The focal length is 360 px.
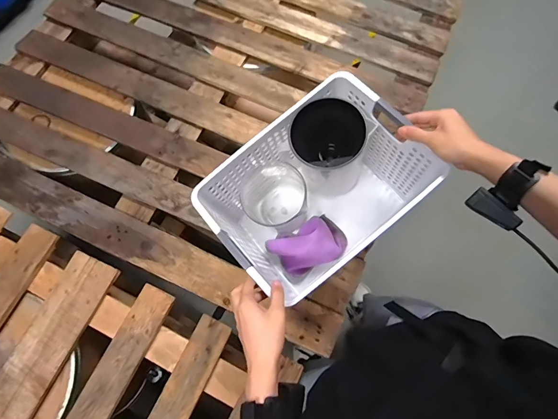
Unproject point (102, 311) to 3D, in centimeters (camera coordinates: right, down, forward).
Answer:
(-39.2, 22.7, 78.6)

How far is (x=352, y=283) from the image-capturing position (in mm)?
808

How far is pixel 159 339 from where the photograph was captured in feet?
2.522

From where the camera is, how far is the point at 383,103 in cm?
58.6

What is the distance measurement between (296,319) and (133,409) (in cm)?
80.0

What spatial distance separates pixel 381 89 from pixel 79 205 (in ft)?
2.714

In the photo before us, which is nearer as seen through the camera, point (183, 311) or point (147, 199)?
point (147, 199)

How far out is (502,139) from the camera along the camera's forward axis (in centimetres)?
204.2

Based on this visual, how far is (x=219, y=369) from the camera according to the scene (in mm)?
762

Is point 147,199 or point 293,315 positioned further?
point 147,199

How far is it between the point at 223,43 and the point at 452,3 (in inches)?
27.03

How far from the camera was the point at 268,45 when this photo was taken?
1017 mm

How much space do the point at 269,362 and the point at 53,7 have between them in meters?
1.184

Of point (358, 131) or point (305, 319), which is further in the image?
point (305, 319)

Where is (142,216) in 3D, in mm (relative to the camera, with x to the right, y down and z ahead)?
(-330, 17, 856)

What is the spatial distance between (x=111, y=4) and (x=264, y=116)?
0.582 m

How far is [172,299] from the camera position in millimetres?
808

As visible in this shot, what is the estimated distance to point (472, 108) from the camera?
6.805 ft

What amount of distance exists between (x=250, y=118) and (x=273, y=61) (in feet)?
0.633

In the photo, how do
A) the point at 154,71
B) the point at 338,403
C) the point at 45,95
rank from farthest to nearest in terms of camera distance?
the point at 154,71 → the point at 45,95 → the point at 338,403

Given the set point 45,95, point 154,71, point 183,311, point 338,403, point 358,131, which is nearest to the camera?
point 338,403

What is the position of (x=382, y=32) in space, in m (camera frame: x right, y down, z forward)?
(0.301, -0.515, 1.043)

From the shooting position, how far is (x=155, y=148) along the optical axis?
88.2cm
